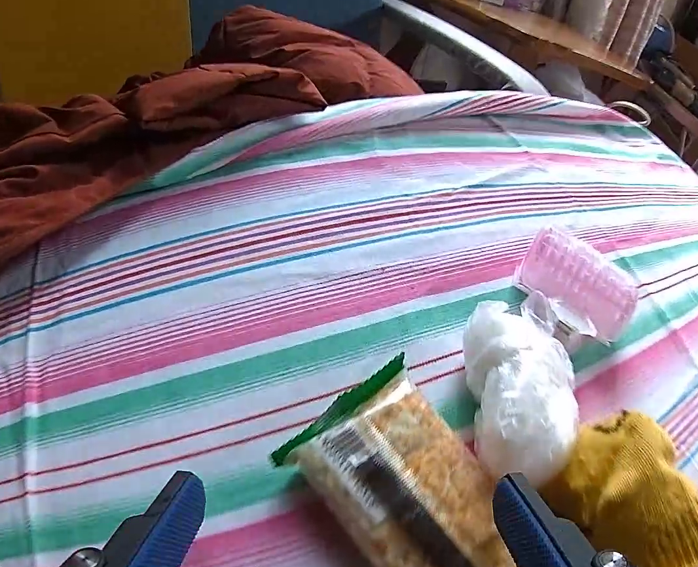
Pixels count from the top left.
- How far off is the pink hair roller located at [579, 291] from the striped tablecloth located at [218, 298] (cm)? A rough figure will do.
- 17 cm.
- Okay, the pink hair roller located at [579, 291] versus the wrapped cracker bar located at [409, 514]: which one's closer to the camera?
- The wrapped cracker bar.
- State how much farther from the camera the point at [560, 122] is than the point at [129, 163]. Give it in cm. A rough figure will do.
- 16 cm.
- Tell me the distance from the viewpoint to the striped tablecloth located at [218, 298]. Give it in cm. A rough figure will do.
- 18 cm.
